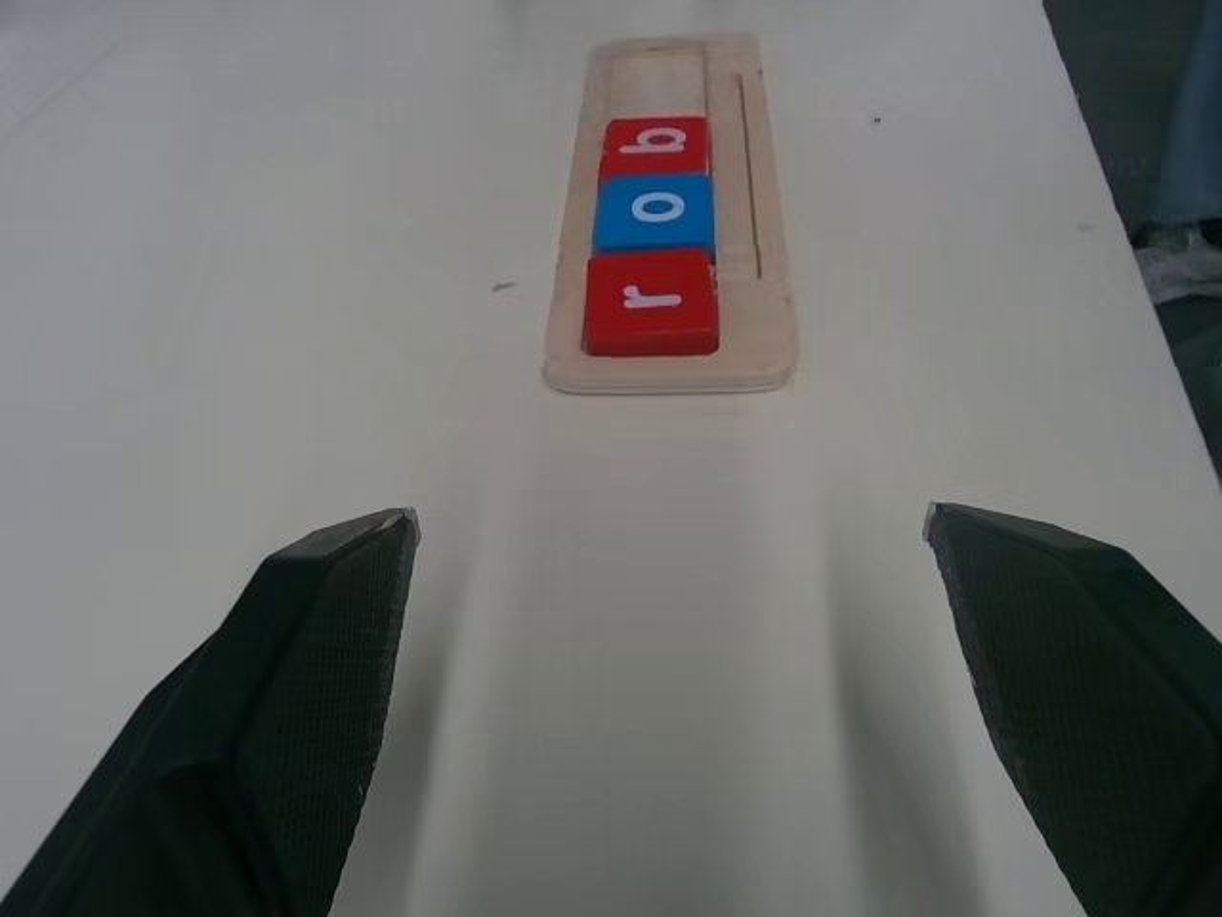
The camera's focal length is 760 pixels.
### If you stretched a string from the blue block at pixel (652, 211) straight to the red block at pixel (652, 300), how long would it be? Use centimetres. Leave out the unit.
3.5

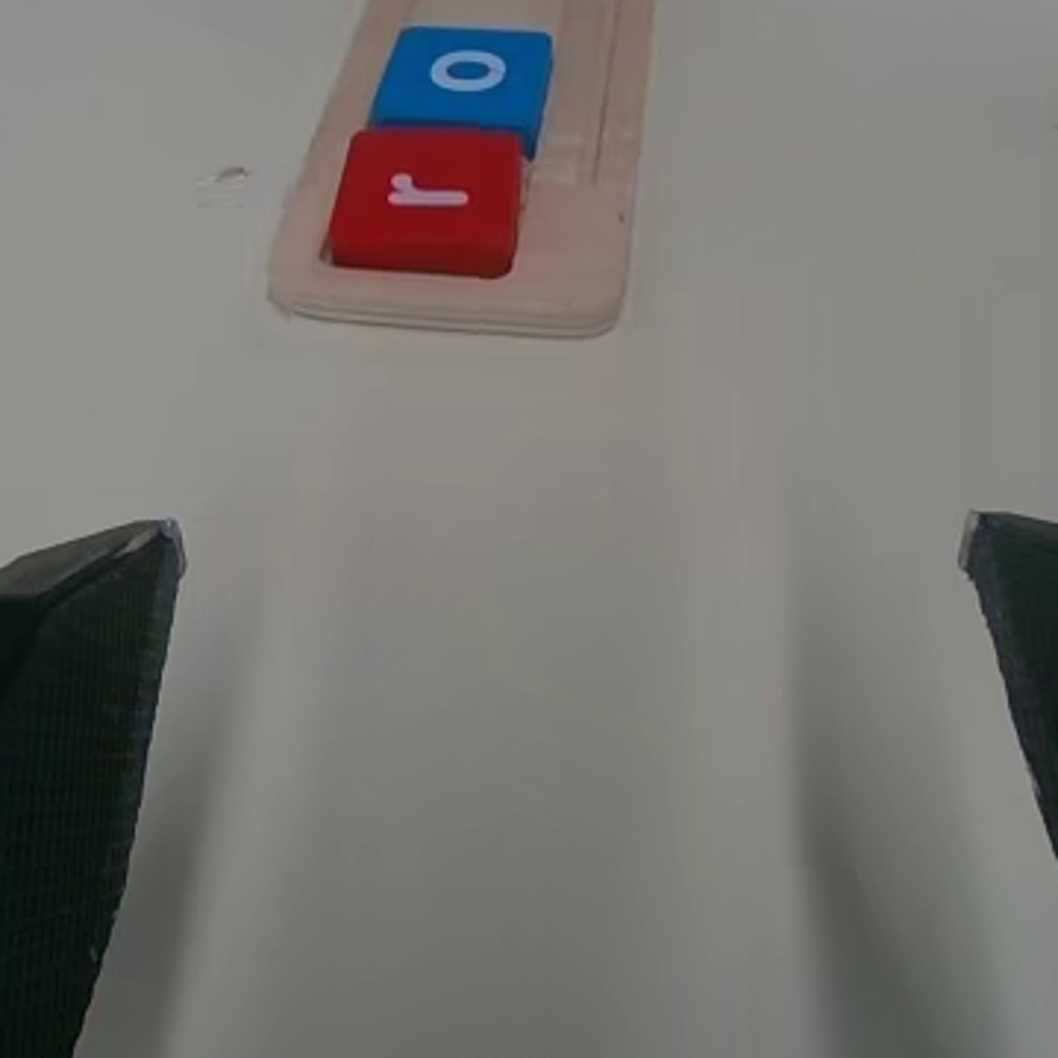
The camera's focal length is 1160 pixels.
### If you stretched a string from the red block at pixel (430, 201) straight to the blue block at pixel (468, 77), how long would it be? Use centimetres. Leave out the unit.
3.9

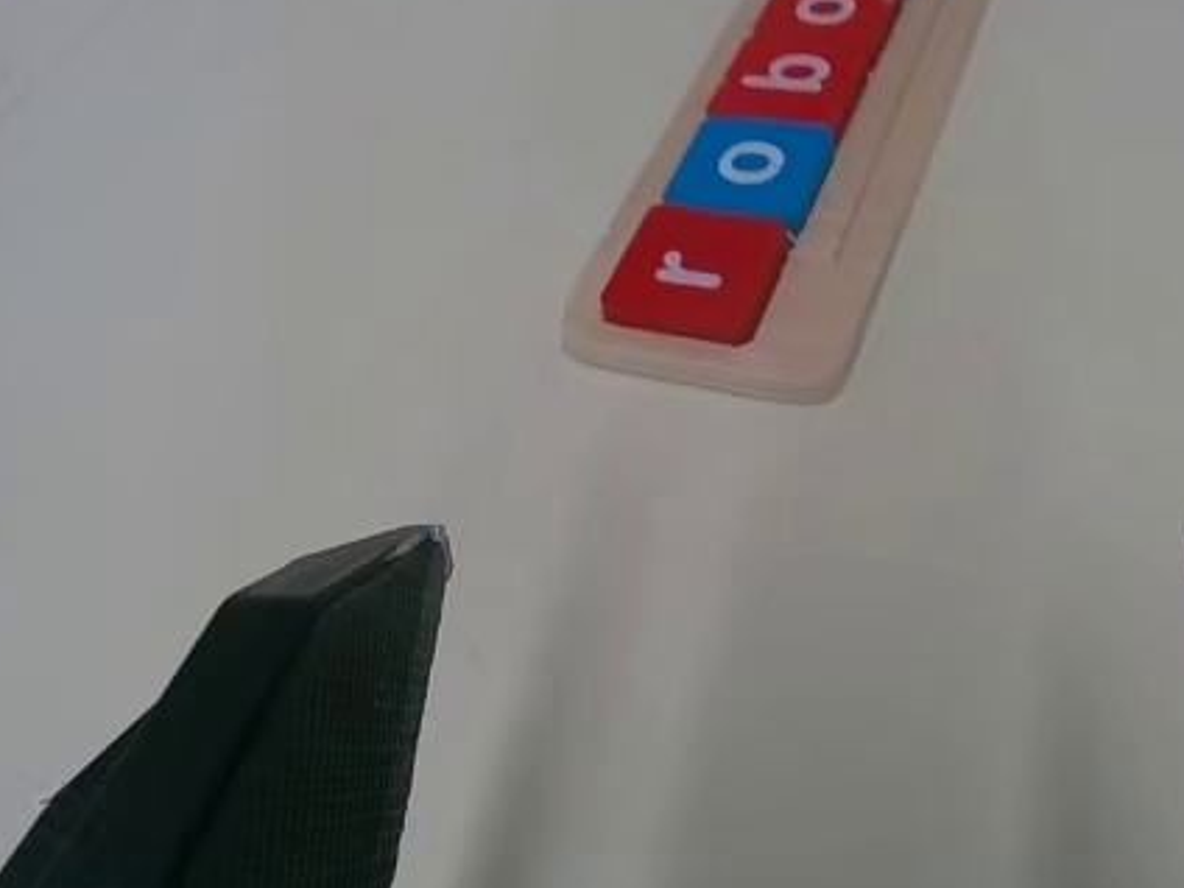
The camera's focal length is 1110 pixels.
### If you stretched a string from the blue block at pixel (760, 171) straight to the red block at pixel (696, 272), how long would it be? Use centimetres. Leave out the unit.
3.3

